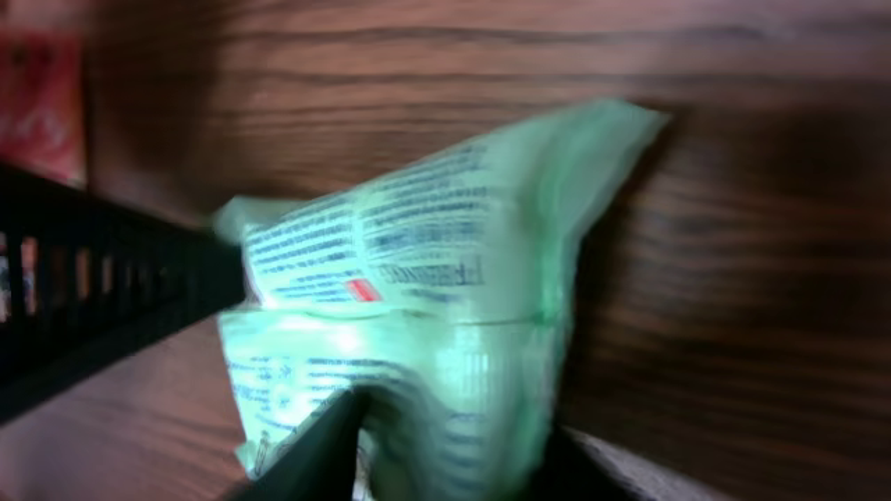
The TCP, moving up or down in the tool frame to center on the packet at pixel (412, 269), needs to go 3.4 cm up.
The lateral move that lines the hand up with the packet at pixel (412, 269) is 0.5 cm to the left.
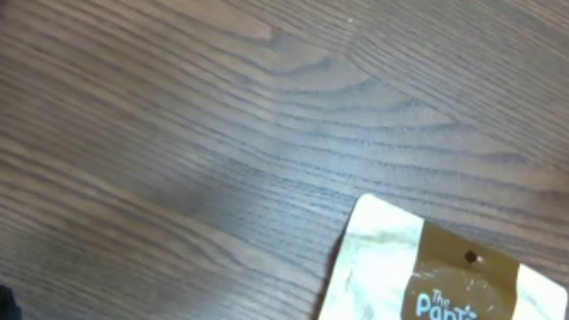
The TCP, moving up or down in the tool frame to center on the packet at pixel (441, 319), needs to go 16.8 cm down.
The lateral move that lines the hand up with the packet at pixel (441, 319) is 7.9 cm to the right.
